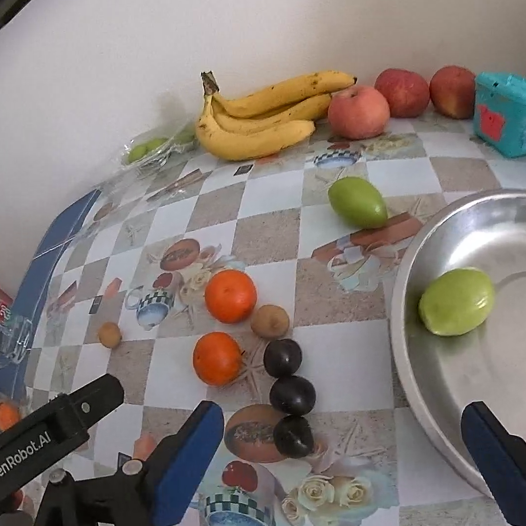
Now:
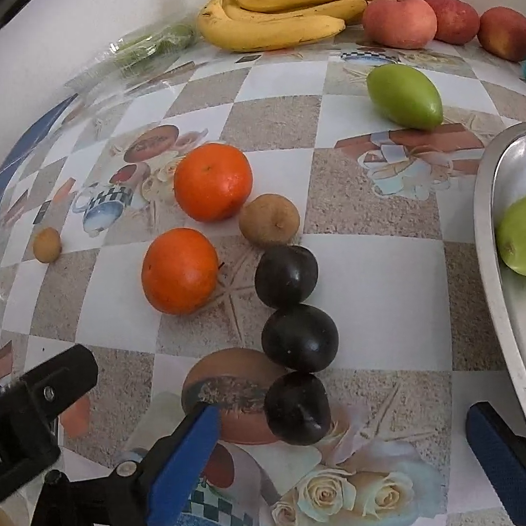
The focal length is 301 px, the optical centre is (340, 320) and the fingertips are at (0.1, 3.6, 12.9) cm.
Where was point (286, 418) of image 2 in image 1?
[283, 440]
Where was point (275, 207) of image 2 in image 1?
[271, 315]
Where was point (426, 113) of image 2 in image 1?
[372, 217]
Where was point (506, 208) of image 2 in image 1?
[425, 288]
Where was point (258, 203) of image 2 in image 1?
[261, 311]
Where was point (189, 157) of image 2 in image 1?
[213, 280]
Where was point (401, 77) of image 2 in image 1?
[349, 191]
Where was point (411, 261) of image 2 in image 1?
[364, 338]
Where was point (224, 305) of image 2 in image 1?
[247, 378]
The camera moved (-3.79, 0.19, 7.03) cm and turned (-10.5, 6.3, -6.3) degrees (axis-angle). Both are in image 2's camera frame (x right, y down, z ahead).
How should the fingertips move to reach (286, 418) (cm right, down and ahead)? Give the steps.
Same point in image 1: (283, 440)
Lens distortion: too large to triangulate
Depth ≈ 9.6 cm
Right of the camera ≈ -1.8 cm
Down from the camera ≈ 3.3 cm
Offset = (right, down, depth) − fingertips = (-1.8, 3.3, 9.6) − (0.1, 3.6, 12.9) = (-1.9, -0.3, -3.3) cm
Between the fingers? maybe
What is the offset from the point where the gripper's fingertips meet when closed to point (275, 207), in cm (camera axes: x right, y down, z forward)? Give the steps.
Same point in image 1: (271, 315)
Lens distortion: too large to triangulate
Depth ≈ 12.0 cm
Right of the camera ≈ -2.8 cm
Down from the camera ≈ -4.9 cm
Offset = (right, down, depth) − fingertips = (-2.8, -4.9, 12.0) − (0.1, 3.6, 12.9) = (-2.9, -8.5, -0.9) cm
Between the fingers? no
